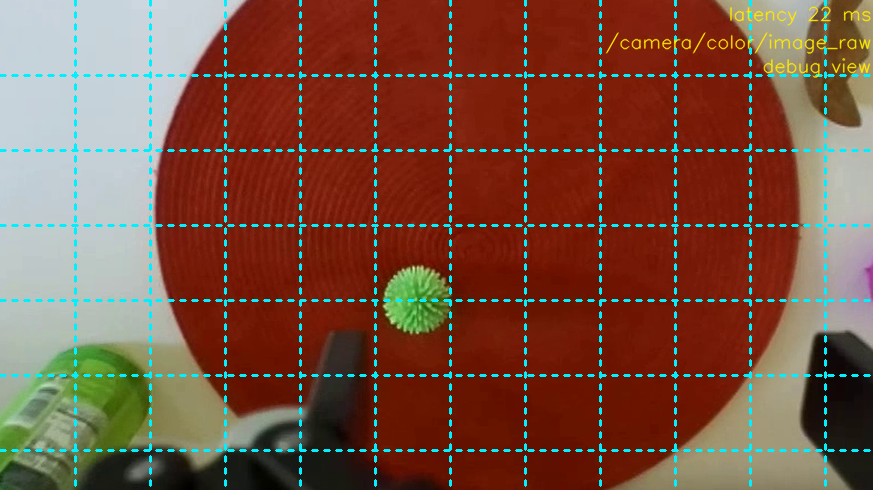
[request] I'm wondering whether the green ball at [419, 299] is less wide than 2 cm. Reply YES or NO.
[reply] NO
